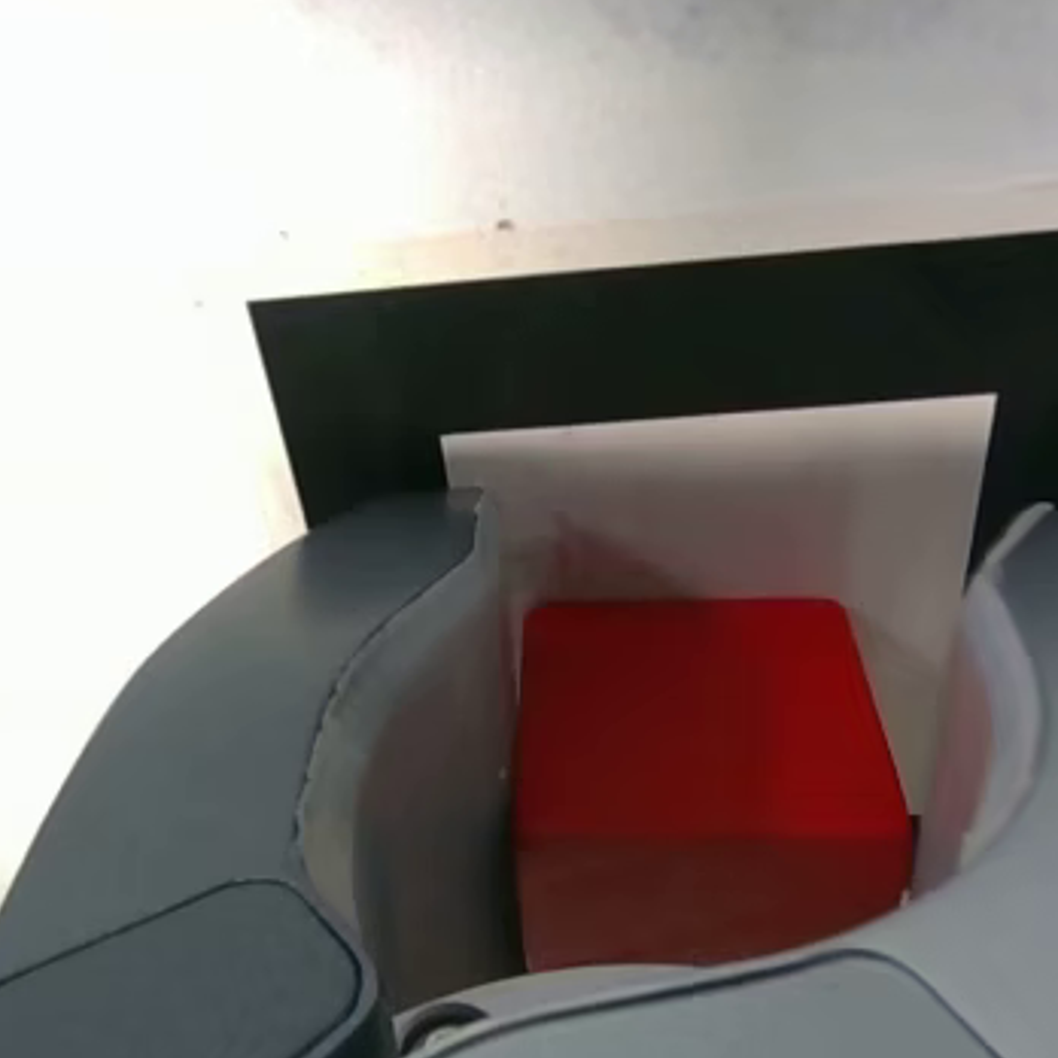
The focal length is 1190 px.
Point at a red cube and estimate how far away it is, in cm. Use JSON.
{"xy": [712, 813], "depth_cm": 11.9}
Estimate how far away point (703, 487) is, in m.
0.14
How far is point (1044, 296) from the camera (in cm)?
12.0
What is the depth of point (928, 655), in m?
0.15
